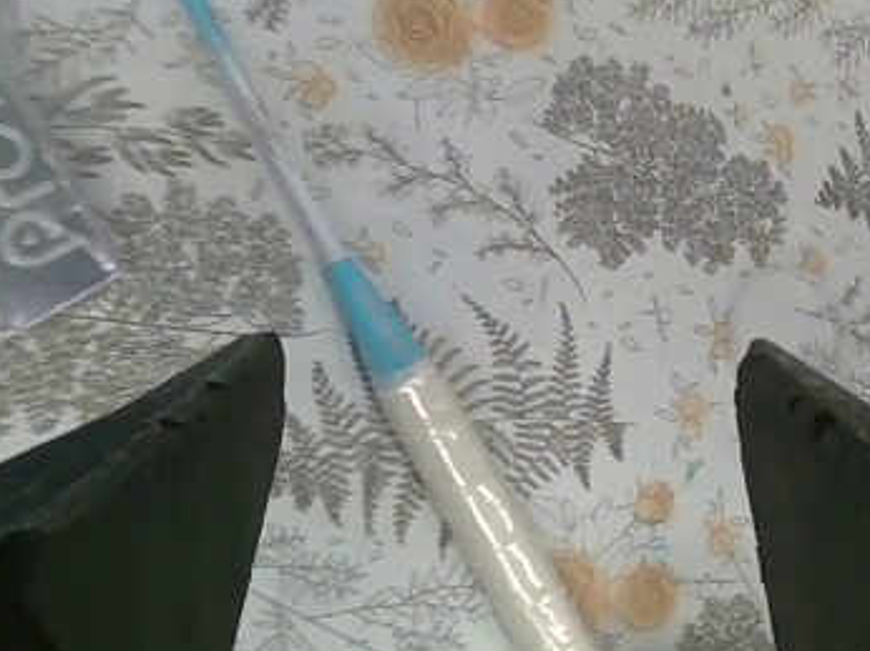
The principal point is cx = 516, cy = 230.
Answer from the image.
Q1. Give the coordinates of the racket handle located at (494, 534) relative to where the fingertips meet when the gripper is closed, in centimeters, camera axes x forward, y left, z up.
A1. 21.3, 0.6, -9.3

